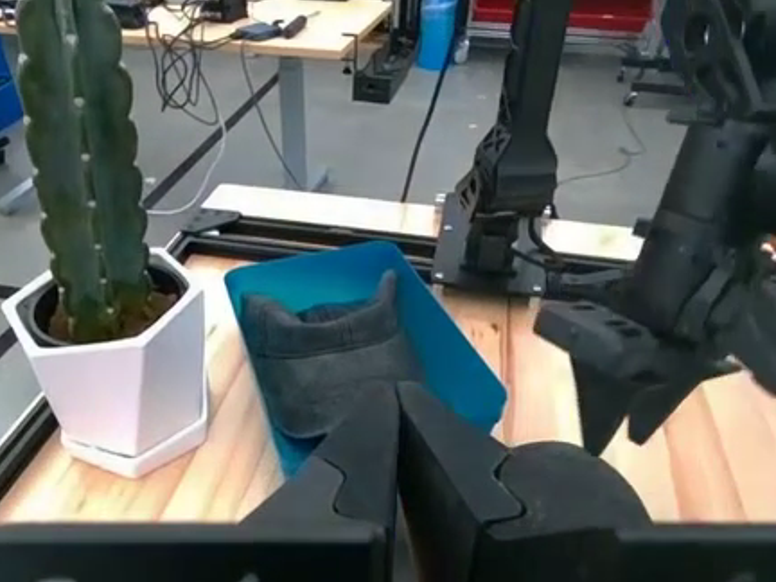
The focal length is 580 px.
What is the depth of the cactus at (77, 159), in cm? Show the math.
True size ≈ 6.0 cm
Opposite edges: (33, 166), (134, 151)
Size in pixels = sqrt((134 - 33)^2 + (166 - 151)^2) = 102 px
Depth = focal length * true size / size in pixels = 580 * 6.0 / 102 = 34.1 cm
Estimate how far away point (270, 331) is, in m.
0.520
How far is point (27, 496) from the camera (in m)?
0.466
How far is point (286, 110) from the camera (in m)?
2.349
